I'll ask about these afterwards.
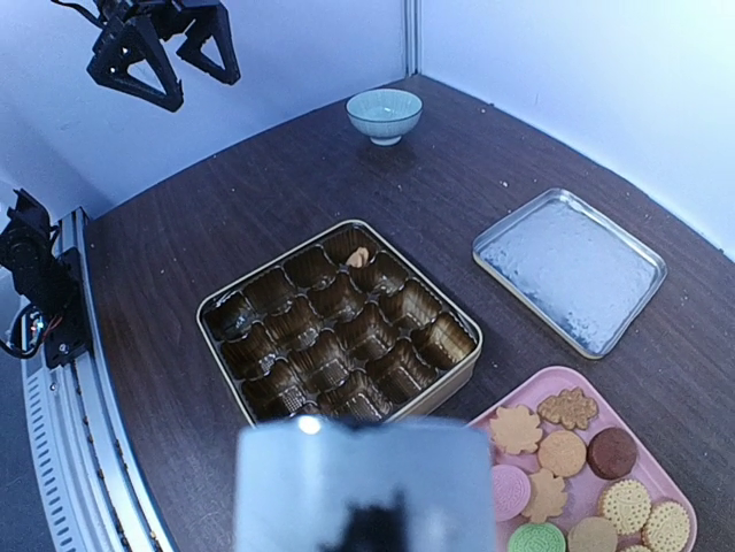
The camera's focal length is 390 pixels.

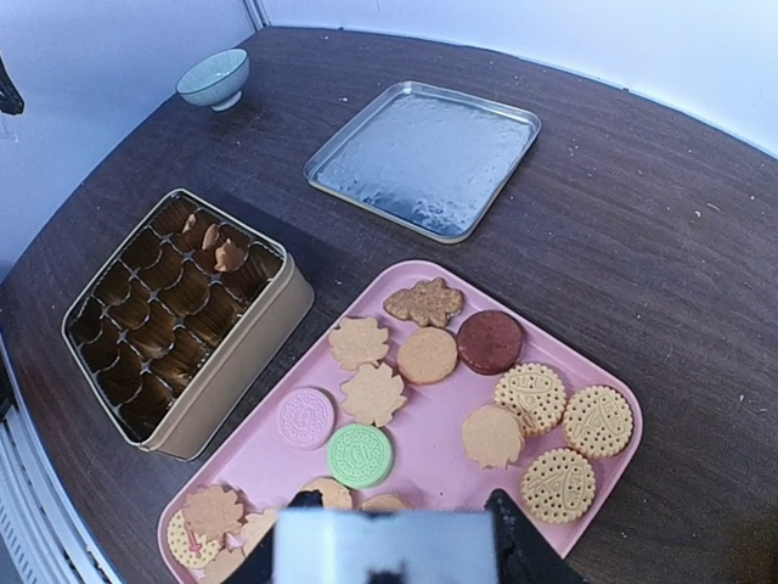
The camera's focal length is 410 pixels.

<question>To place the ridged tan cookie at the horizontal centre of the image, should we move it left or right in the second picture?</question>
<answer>left</answer>
